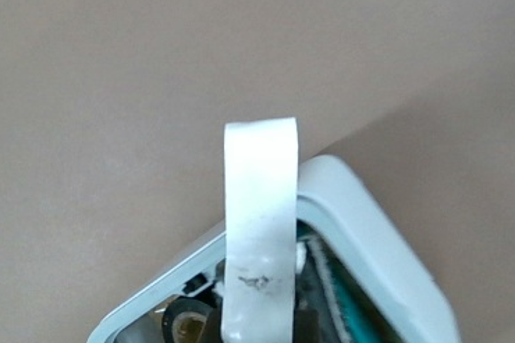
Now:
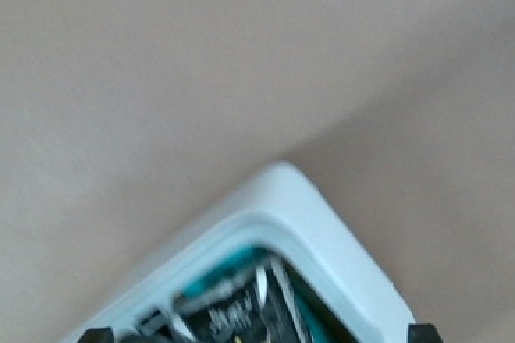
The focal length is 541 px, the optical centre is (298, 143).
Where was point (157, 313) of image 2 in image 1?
[203, 280]
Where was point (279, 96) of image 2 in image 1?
[327, 90]
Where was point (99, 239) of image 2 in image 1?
[156, 219]
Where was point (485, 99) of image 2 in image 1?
out of view
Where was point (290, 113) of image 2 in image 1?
[337, 106]
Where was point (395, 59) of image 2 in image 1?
[441, 56]
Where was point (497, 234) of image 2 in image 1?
out of view
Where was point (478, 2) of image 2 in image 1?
out of view
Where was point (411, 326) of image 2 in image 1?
on the gripper
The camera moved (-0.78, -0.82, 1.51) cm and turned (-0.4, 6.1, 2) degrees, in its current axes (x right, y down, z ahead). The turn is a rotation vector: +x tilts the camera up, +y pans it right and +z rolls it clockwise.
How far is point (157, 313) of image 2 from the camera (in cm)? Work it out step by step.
Same point in image 1: (203, 280)
Lens distortion: small
Corrected for the turn = (203, 280) rotated by (0.4, -6.1, -2) degrees = (147, 284)
Disparity in y = 284 - 313 = -29 px
Pixels from centre = 284 - 143 = 141 px
Depth = (focal length * move down - pixels from centre * move ahead) / disparity = (541 * (-0.82) - 141 * 1.51) / (-29) = (-443.62 - 212.91) / (-29) = -656.53 / (-29) = 22.6 cm
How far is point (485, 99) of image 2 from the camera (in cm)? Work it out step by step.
Same point in image 1: out of view, so can't triangulate
Estimated depth ≈ 32.2 cm
